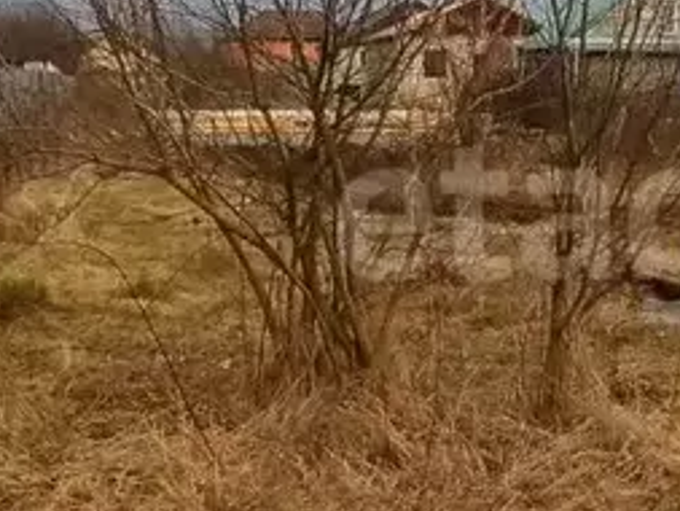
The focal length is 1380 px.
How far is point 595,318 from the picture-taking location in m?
6.73

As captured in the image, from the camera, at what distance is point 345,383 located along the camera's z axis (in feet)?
17.9

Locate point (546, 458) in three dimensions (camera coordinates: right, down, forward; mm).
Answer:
(754, 729, 4905)

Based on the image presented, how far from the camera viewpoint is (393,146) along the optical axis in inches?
220

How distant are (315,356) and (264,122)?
95 cm

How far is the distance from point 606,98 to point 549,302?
1023 mm

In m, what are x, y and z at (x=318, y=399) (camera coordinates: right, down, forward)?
(-0.06, 0.54, 5.29)

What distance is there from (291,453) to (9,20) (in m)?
2.30

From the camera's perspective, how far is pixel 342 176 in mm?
5441

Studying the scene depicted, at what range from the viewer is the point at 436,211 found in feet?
19.7

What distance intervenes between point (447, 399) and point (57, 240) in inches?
256

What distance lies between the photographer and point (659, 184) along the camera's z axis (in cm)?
561

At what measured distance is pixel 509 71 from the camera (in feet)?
17.8

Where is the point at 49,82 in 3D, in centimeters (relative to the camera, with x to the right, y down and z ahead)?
(-123, -76, 626)

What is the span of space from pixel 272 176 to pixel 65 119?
1003 mm

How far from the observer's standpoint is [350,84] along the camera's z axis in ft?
17.0

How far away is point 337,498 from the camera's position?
15.1ft

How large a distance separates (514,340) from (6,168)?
23.1ft
